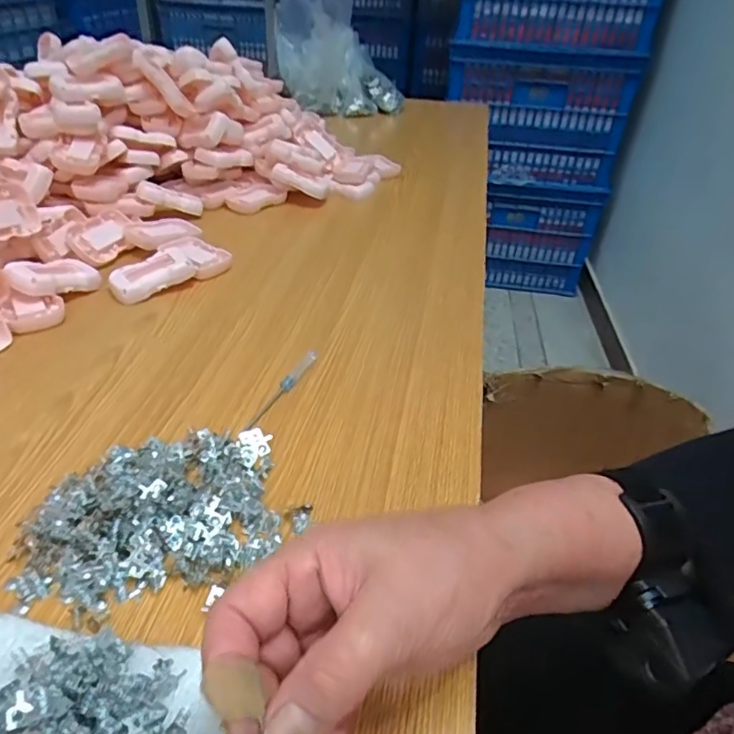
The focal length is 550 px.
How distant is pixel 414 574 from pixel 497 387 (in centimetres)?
84.7

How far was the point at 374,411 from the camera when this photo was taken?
46.8 cm

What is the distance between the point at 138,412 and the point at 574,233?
5.747 ft

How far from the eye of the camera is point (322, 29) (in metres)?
1.225

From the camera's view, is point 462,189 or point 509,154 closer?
point 462,189

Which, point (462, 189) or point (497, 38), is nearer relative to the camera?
point (462, 189)

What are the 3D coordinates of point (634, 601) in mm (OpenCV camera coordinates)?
(128, 112, 262)

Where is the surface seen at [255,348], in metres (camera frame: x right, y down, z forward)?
(-0.108, -0.018, 0.531)

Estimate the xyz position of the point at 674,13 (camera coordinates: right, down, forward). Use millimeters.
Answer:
(706, -811, 1260)

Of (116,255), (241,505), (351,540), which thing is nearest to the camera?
(351,540)

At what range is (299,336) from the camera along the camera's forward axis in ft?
1.793

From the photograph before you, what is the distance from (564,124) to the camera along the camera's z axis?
59.82 inches

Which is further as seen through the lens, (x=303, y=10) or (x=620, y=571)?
(x=303, y=10)

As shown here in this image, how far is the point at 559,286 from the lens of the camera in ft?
6.821

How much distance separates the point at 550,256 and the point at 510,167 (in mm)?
414

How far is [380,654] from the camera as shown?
18.8cm

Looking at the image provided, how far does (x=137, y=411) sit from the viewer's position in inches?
17.65

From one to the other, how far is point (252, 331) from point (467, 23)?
126.7 centimetres

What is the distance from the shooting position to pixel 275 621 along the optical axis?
0.680ft

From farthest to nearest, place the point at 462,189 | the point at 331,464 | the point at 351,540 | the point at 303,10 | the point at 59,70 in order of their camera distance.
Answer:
the point at 303,10 > the point at 462,189 > the point at 59,70 > the point at 331,464 > the point at 351,540

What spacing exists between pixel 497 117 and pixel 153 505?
1530 millimetres

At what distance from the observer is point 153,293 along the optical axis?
0.599 m

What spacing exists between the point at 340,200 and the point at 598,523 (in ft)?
2.334
